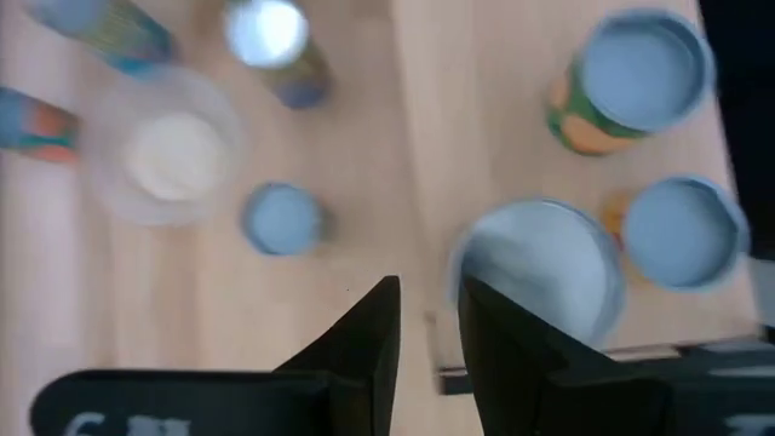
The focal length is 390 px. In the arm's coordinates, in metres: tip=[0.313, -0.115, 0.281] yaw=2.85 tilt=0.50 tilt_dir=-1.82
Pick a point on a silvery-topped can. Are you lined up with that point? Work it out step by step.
Silvery-topped can: at (105, 23)
Where the gripper would land: (409, 284)
Offset right in the image ≈ -0.275 m
Offset up in the image ≈ 0.236 m
Image right, in the arm's axes = (cos(yaw), sin(yaw)) = (cos(2.85), sin(2.85)) = (-0.958, 0.287)
Image up, in the arm's axes = (-sin(yaw), cos(yaw)) = (-0.287, -0.958)
Move = offset right × image right + offset up × image up = -0.275 × (-0.958, 0.287) + 0.236 × (-0.287, -0.958) = (0.196, -0.305) m
Target = tip + move = (0.313, -0.115) + (0.196, -0.305) = (0.509, -0.420) m
Length of the move = √(0.196² + (-0.305)²) = 0.363 m
Lined up (within 0.02 m)? 0.363 ≥ 0.02, so no
